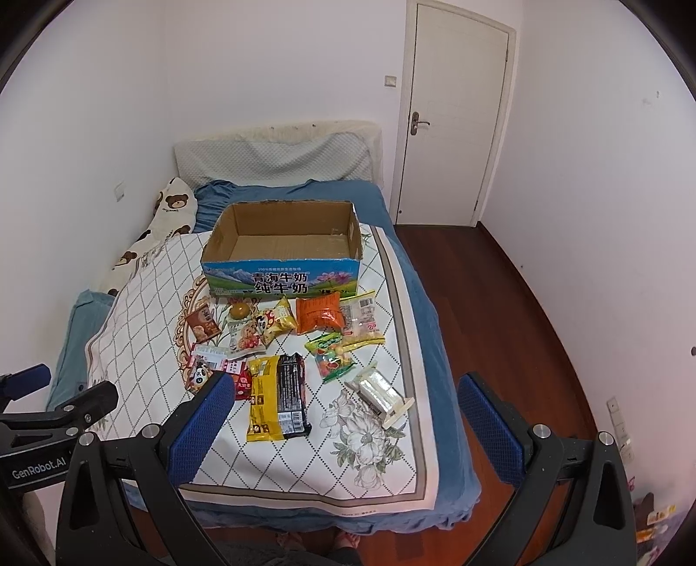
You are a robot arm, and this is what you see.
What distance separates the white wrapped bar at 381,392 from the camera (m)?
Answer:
0.448m
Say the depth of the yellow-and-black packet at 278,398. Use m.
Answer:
0.426m
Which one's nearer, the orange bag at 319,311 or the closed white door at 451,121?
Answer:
the orange bag
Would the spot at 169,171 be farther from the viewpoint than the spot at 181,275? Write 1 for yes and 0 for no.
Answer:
1
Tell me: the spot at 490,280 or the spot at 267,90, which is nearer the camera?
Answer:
the spot at 267,90
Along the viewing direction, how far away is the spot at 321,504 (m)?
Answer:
0.377m
